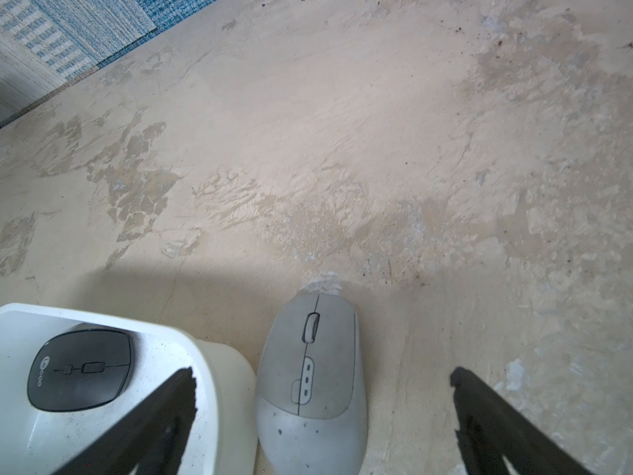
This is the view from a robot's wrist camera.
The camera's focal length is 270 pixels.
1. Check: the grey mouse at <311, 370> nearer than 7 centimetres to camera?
no
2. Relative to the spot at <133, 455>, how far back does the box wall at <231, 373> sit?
10.2 centimetres
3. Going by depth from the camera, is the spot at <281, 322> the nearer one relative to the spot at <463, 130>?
yes
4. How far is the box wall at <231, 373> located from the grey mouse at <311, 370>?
5.5 centimetres
